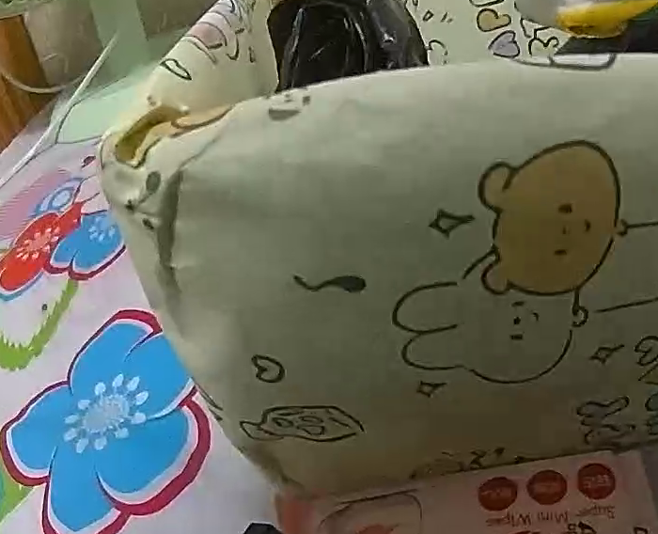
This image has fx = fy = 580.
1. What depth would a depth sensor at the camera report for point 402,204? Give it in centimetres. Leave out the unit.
6.9
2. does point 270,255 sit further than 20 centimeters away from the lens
No
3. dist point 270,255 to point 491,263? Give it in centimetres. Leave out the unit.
2.9
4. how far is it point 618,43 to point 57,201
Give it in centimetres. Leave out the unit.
30.1
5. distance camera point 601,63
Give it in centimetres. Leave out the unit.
6.3
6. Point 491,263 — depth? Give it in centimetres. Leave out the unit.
7.6
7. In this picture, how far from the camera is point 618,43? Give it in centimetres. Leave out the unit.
12.0
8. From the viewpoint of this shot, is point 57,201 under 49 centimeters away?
Yes
